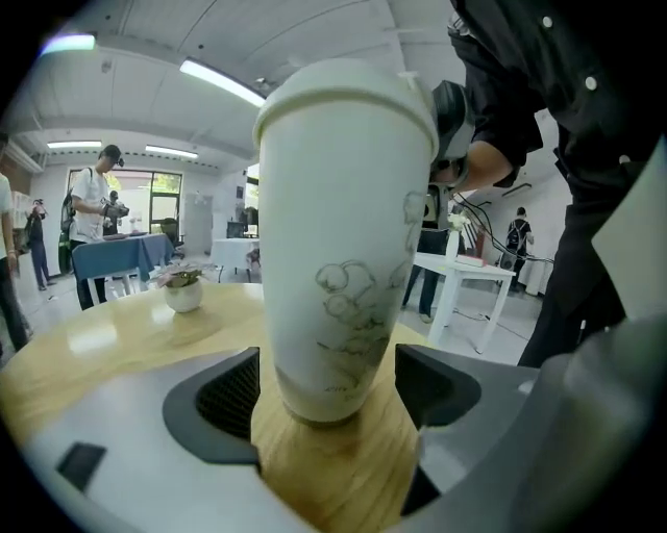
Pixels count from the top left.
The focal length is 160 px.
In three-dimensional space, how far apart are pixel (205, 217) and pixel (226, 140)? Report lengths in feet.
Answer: The Euclidean distance from pixel (205, 217) to pixel (226, 140) measures 8.4 feet.
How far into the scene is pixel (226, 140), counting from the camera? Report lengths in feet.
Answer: In camera coordinates, pixel (226, 140) has a depth of 8.6 feet.
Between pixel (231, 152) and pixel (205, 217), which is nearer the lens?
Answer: Between pixel (205, 217) and pixel (231, 152), the one that comes first in depth is pixel (231, 152).
